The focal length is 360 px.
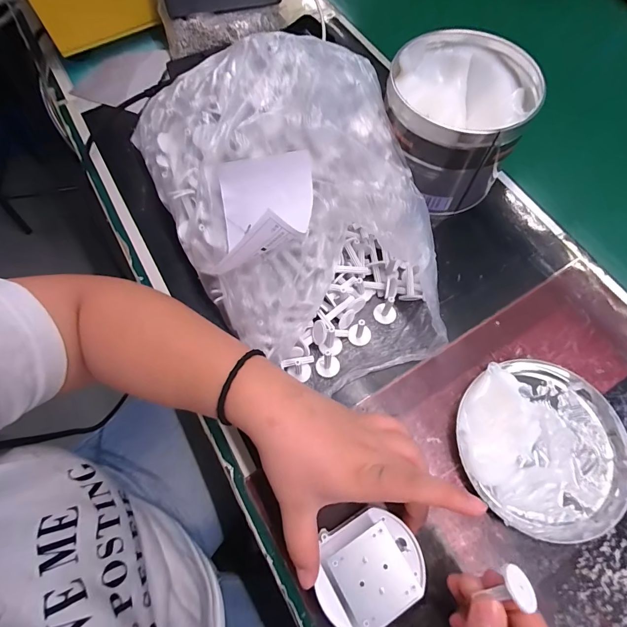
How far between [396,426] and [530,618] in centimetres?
12.1

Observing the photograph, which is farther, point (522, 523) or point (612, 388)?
point (612, 388)

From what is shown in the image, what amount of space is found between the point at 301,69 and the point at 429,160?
0.13 m

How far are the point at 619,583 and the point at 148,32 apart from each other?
72.2 centimetres

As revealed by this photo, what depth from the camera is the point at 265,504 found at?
274 millimetres

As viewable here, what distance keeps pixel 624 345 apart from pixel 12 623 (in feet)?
1.53

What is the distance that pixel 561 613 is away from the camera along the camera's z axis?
24.8 cm

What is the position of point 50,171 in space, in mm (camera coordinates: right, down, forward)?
(-926, -500, 1281)

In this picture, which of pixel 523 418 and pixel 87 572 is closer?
pixel 87 572

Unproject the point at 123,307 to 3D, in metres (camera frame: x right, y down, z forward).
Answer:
(-0.146, -0.005, 0.281)

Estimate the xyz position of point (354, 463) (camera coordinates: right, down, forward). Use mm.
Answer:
(25, 91, 223)

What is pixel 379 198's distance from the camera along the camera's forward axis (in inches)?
10.84

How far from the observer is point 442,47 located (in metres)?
0.34

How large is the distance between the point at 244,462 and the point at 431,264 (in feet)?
0.70

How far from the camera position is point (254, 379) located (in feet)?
0.80

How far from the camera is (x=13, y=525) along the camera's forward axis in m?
0.21

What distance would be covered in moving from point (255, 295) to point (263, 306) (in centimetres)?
1.6

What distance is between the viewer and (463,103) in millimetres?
347

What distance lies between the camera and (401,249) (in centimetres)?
28.9

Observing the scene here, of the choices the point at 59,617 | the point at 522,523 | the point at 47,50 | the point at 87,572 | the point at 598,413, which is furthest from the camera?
the point at 47,50

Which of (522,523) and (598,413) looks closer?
(522,523)

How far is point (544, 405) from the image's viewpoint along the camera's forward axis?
302 millimetres

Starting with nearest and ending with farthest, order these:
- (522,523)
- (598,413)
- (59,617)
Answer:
(59,617) < (522,523) < (598,413)
